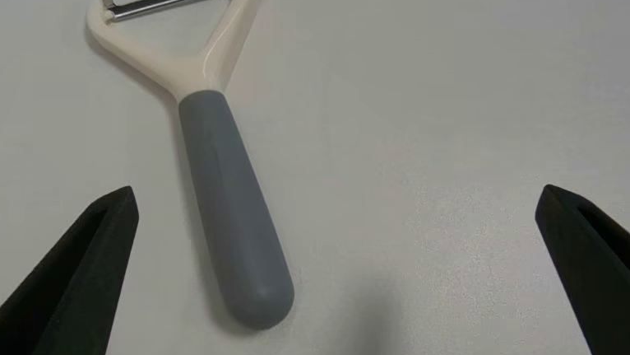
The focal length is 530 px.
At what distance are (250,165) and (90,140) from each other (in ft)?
0.213

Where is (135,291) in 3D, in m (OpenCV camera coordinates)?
(-0.063, 0.040, 0.182)

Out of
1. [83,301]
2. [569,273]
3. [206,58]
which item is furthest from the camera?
[206,58]

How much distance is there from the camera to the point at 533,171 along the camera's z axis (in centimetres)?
20.4

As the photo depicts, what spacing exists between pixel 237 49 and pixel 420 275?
0.372ft

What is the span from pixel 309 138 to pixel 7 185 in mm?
113

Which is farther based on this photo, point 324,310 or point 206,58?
point 206,58

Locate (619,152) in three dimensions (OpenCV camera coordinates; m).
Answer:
(0.118, -0.009, 0.208)

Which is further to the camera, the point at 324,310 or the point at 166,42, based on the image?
the point at 166,42

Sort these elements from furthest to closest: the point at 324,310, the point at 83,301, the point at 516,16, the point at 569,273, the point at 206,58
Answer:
the point at 516,16, the point at 206,58, the point at 324,310, the point at 569,273, the point at 83,301

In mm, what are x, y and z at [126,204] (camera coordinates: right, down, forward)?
(-40, 6, 113)

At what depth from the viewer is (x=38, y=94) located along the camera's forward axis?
20.6 centimetres

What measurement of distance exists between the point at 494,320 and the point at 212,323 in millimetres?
99

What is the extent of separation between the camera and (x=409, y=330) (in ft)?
0.597

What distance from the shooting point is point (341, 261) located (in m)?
0.189

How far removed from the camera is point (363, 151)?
20.4 cm

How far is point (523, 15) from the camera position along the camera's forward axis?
228 mm

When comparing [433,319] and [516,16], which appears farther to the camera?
[516,16]

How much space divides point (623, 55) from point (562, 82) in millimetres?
30

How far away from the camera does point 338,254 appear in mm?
190

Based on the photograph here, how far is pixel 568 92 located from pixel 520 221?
5.9cm

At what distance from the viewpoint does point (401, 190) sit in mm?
199

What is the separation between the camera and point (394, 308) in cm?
18.4
